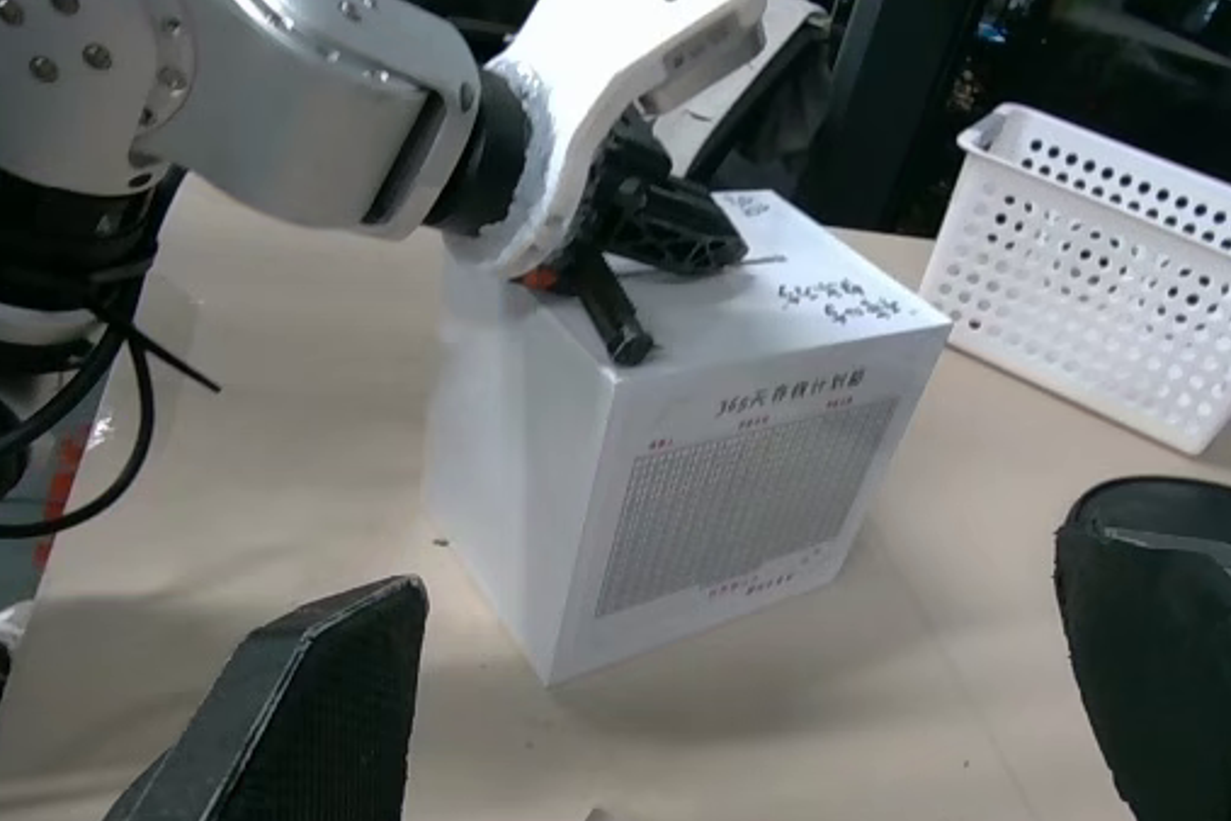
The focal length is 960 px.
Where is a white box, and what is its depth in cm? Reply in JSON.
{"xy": [622, 506], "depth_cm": 34.6}
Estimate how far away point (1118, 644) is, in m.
0.089
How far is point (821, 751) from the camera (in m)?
0.390
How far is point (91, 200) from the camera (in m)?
0.240
